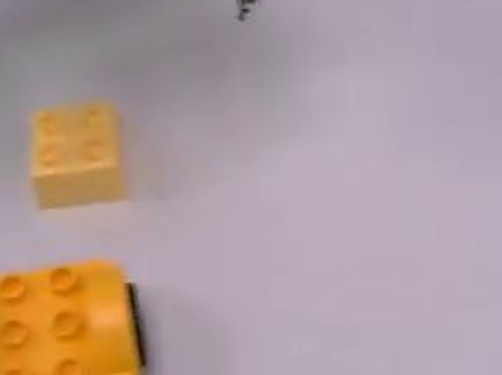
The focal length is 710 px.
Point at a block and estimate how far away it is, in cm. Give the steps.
Location: (76, 164)
Opposite edges: (70, 104), (81, 205)
Size in the image = sqrt((81 - 70)^2 + (205 - 104)^2) = 102 px
Physical size ≈ 4.0 cm
Depth = focal length * physical size / size in the image = 710 * 4.0 / 102 = 27.8 cm
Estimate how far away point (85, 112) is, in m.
0.28
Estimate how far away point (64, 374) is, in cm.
20.5
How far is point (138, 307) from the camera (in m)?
0.22
